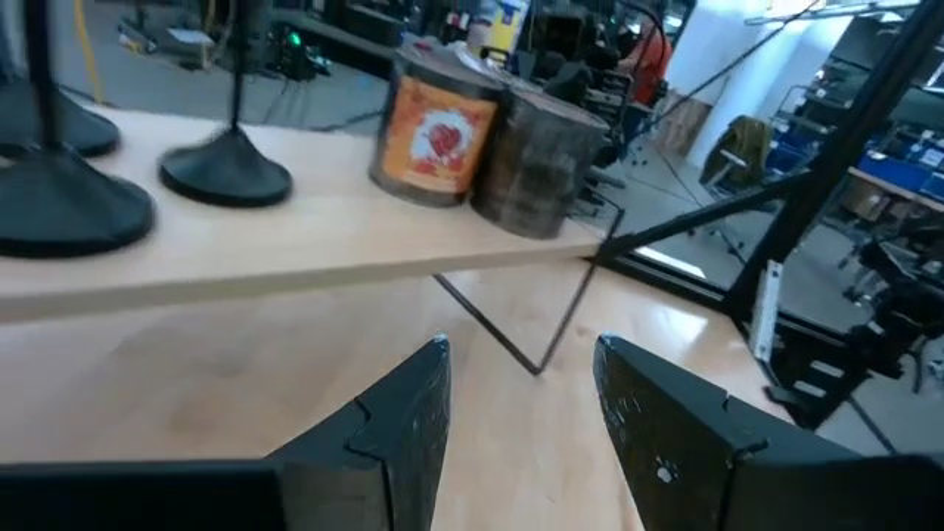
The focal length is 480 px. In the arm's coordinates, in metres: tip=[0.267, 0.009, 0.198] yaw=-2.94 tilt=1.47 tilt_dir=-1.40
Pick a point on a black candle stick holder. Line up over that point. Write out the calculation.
Black candle stick holder: at (217, 171)
Spot straight below the gripper: below the picture
Offset right in the picture ~ -0.137 m
Offset up in the picture ~ 0.152 m
Picture right, in the arm's axes = (cos(yaw), sin(yaw)) = (cos(-2.94), sin(-2.94)) = (-0.980, -0.200)
Picture up, in the arm's axes = (-sin(yaw), cos(yaw)) = (0.200, -0.980)
Move = offset right * picture right + offset up * picture up = -0.137 * (-0.980, -0.200) + 0.152 * (0.200, -0.980) = (0.165, -0.122) m
Goal = tip + move = (0.267, 0.009) + (0.165, -0.122) = (0.432, -0.113) m
Length of the move = sqrt(0.165**2 + (-0.122)**2) = 0.205 m
Lined up before moving (within 0.02 m)? 0.205 >= 0.02, so no
